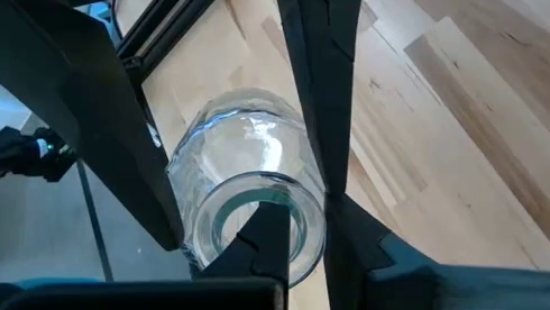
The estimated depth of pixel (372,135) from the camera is 338 millimetres.
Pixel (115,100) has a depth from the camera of 97 millimetres.
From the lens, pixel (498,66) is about 284 millimetres away.
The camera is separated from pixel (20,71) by 77 millimetres.
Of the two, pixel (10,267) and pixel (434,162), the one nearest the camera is pixel (434,162).
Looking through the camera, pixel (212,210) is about 99 millimetres away.
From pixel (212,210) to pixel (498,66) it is 279 millimetres.
